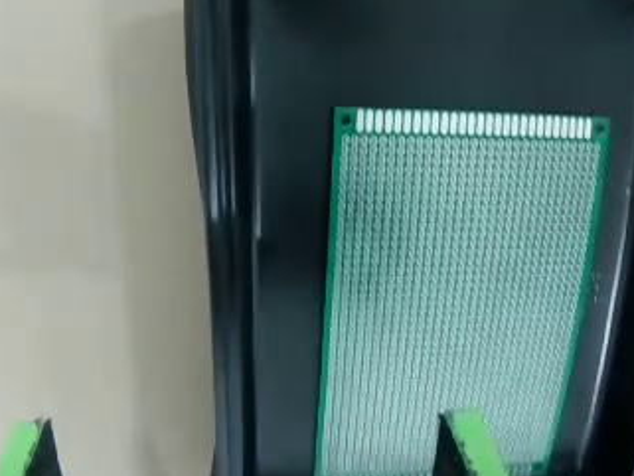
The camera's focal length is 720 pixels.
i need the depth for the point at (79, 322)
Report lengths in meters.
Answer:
0.189 m
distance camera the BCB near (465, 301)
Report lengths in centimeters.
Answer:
20.2 cm
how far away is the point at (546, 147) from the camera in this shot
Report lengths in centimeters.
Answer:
19.2 cm
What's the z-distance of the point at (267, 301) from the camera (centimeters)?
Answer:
19.4 cm
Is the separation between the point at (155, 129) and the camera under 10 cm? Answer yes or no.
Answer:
no
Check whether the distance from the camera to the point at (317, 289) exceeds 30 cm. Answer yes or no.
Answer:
no
